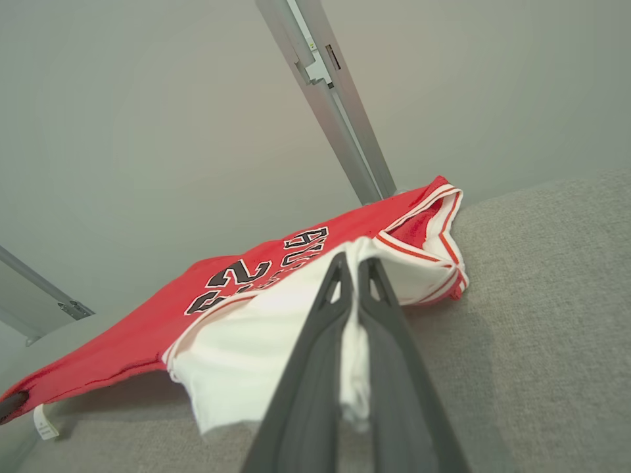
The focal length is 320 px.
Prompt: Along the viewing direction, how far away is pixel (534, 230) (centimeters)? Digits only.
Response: 24.3

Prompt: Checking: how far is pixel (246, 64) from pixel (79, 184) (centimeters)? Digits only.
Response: 48.2

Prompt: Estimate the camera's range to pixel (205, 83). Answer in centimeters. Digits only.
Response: 52.6

